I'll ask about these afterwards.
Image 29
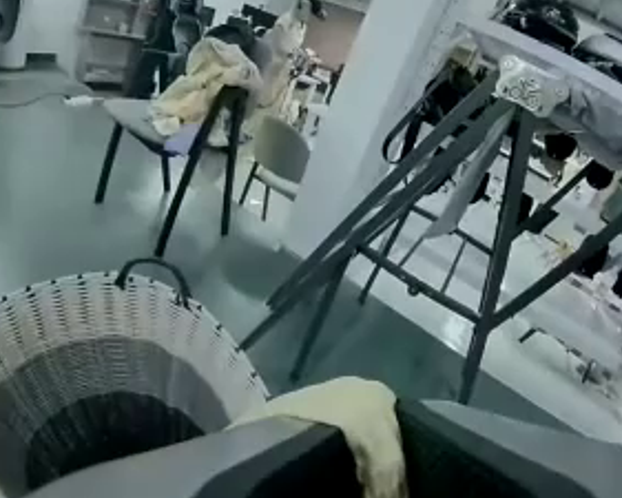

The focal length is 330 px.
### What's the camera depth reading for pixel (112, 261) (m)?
About 1.117 m

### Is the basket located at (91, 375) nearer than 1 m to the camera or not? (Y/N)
Y

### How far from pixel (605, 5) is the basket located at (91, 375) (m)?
About 2.066 m

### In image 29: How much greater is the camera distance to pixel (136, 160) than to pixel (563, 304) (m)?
About 0.617 m

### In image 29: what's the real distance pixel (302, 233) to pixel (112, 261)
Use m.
About 0.730 m

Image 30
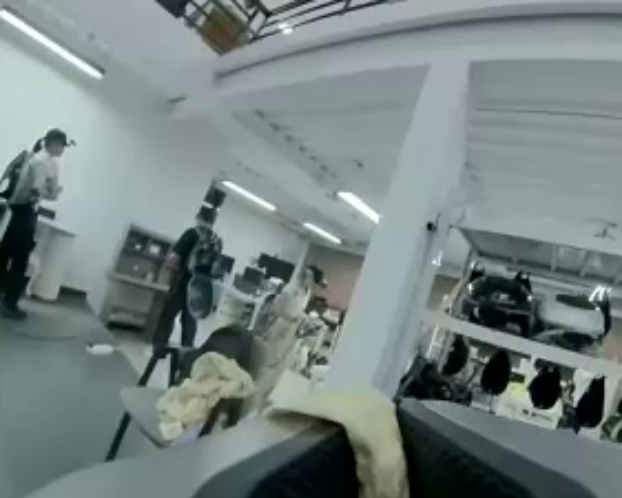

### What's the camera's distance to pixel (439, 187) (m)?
About 1.352 m

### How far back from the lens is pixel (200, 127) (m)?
About 4.421 m

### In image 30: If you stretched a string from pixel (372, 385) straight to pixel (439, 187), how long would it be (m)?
About 0.877 m

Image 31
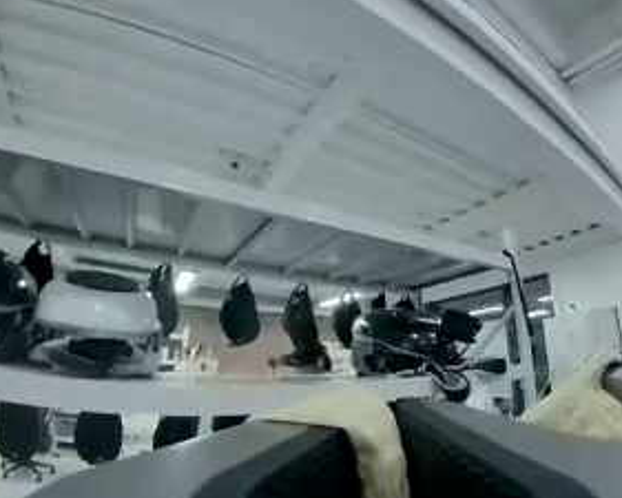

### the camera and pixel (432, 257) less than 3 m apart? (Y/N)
Y

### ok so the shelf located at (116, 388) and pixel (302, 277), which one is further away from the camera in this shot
Pixel (302, 277)

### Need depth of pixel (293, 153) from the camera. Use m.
About 2.109 m

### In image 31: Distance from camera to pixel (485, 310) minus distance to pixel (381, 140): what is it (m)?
About 2.669 m

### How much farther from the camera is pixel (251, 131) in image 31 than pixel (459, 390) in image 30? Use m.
1.070 m

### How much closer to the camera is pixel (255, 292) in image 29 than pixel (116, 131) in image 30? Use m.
2.460 m

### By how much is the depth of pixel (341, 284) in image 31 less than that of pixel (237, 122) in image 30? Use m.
1.935 m

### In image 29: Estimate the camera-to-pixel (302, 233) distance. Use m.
About 1.425 m

